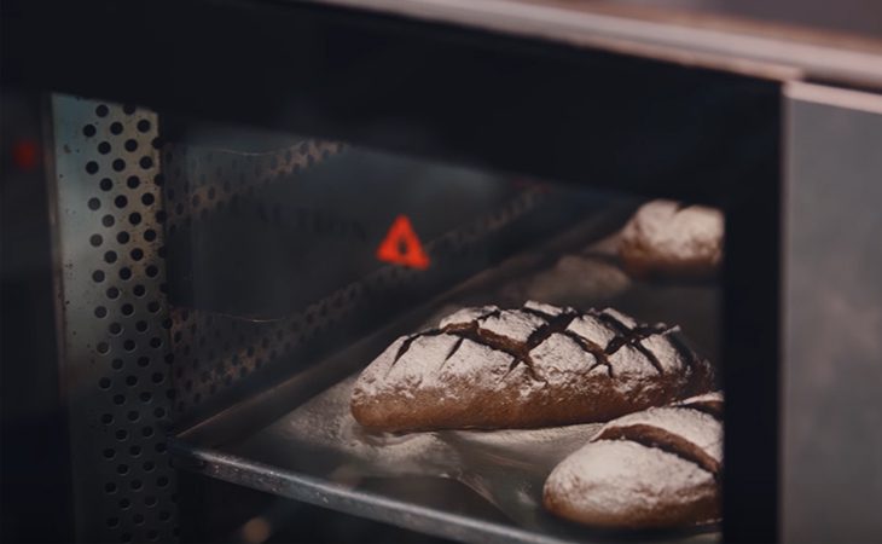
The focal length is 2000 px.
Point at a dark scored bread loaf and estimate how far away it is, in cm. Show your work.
Location: (526, 370)
Edge pixels: (354, 387), (704, 360)
Size in the image = √((704 - 354)² + (387 - 360)²) = 351 px
True size ≈ 24.0 cm
Distance = focal length · true size / size in the image = 2000 · 24.0 / 351 = 136.8 cm
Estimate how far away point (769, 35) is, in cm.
95.0
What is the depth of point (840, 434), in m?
0.98
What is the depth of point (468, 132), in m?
0.99
